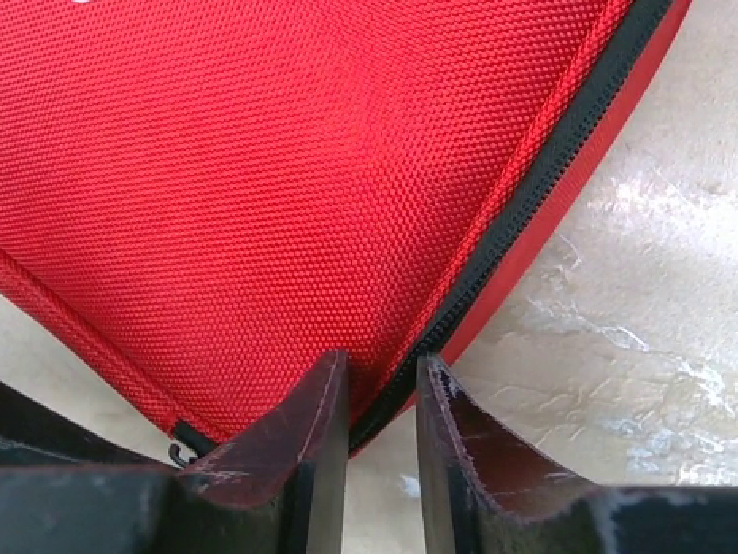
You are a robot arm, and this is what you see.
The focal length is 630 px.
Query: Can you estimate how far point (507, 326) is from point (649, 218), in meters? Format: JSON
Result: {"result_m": 0.062}
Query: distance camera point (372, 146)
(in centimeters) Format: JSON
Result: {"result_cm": 13.8}
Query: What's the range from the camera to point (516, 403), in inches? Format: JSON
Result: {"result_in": 8.9}
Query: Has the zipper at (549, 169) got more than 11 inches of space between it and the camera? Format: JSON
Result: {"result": false}
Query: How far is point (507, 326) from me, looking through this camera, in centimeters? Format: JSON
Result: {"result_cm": 22.8}
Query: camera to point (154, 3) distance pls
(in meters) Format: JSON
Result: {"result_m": 0.152}
